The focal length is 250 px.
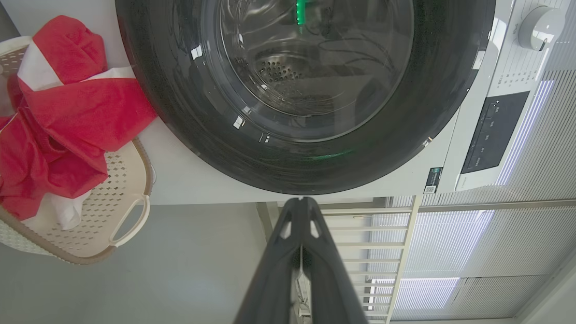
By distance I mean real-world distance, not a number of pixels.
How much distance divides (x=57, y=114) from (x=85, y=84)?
2.17 inches

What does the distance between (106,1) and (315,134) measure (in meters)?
0.363

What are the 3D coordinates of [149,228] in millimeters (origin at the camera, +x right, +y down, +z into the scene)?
(-387, 187, 710)

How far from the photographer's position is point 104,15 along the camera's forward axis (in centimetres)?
38.3

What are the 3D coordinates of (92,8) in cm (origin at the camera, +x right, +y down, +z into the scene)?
(-28.1, -22.2, 37.9)

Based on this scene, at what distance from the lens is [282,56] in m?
0.425

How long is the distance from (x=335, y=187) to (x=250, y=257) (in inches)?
49.12

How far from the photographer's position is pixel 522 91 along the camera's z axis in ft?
1.283

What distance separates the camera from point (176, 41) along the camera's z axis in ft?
1.184

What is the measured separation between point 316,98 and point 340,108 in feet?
0.145

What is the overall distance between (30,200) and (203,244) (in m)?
0.670

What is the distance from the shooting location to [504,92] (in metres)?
0.389

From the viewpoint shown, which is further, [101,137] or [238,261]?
[238,261]

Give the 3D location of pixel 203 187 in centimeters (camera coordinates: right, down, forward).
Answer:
(-18.2, 5.7, 55.6)

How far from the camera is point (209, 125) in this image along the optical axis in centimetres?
41.9

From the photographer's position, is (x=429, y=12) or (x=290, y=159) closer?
(x=429, y=12)

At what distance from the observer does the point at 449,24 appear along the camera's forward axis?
1.004ft

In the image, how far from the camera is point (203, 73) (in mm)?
398

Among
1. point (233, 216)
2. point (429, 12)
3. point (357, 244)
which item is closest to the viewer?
point (429, 12)

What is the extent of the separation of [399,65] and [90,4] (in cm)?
45.6

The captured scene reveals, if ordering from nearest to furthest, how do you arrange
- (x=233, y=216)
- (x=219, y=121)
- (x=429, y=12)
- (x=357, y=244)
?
(x=429, y=12)
(x=219, y=121)
(x=233, y=216)
(x=357, y=244)

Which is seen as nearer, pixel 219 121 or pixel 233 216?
pixel 219 121

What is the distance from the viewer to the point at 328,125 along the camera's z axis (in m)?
0.443
